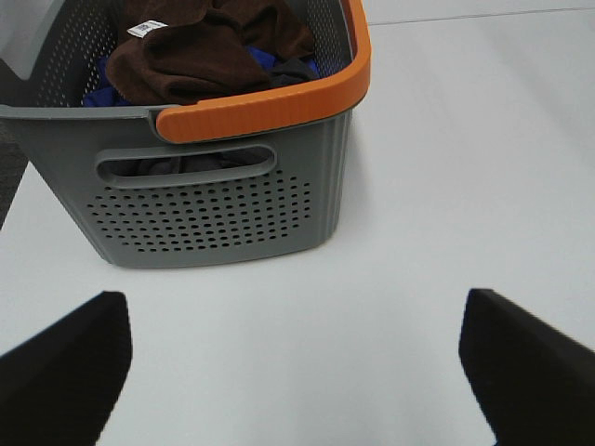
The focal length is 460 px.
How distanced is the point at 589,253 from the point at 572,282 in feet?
0.134

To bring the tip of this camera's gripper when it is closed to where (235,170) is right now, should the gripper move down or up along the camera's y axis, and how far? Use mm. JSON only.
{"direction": "up", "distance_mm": 54}

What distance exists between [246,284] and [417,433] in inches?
7.08

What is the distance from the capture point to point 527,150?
1.691 ft

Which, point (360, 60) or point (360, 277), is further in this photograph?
point (360, 277)

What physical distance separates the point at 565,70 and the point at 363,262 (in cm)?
42.0

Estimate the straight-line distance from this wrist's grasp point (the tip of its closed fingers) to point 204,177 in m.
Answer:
0.217

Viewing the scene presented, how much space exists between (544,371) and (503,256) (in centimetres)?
36.8

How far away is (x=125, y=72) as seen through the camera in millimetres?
404

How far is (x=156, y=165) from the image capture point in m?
0.397

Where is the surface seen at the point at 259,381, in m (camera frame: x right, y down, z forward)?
(-0.028, 0.139, 0.357)

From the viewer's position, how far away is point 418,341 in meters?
0.375

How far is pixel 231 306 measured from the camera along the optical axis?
40.0 cm

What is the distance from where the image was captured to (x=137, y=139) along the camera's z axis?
0.291m

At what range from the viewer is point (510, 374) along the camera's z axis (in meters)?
0.099

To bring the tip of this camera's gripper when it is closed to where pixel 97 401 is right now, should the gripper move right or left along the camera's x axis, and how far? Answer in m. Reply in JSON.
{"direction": "left", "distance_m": 0.044}

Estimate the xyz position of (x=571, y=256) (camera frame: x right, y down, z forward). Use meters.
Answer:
(0.252, 0.050, 0.424)

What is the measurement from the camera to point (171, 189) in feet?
1.089

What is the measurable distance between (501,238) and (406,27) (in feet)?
1.300

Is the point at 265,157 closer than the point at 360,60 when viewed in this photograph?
No

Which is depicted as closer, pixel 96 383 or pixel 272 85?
pixel 96 383

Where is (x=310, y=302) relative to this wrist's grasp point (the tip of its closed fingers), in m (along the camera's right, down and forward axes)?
(0.012, 0.055, 0.279)

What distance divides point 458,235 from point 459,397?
0.153 metres

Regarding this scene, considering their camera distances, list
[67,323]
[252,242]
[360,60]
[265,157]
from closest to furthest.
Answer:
1. [67,323]
2. [360,60]
3. [265,157]
4. [252,242]

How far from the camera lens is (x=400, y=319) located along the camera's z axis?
1.271 feet

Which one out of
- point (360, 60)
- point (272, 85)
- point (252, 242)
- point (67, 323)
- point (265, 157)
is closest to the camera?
point (67, 323)

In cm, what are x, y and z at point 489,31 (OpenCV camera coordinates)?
(28.6, -25.3, 68.4)
